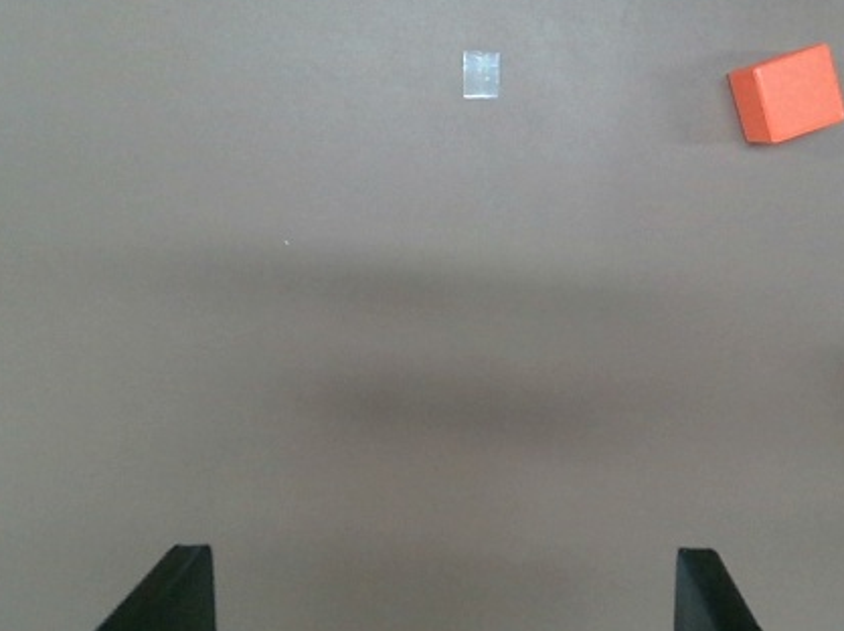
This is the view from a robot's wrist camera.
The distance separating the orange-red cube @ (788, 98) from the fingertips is 402 mm.
